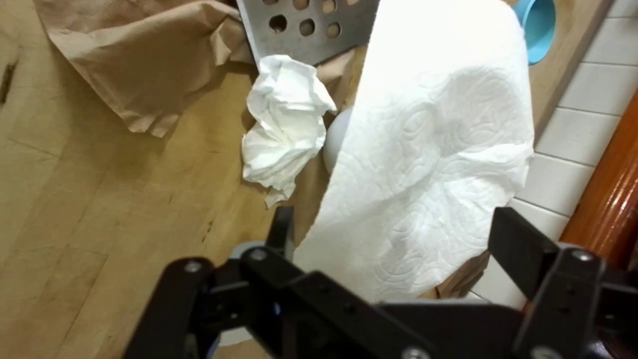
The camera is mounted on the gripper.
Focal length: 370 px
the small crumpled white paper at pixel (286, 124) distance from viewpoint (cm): 24
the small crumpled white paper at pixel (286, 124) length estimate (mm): 88
